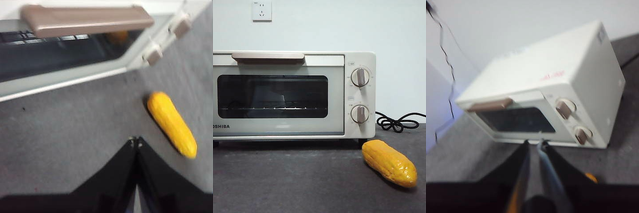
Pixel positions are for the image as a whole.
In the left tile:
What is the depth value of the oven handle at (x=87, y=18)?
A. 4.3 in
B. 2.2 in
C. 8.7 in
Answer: C
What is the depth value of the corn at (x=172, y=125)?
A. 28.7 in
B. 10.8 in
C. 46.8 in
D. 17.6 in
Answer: D
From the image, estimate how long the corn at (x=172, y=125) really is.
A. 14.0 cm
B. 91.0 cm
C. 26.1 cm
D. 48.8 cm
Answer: A
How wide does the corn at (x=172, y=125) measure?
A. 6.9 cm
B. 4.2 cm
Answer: B
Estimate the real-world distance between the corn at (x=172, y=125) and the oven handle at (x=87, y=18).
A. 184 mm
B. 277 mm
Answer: B
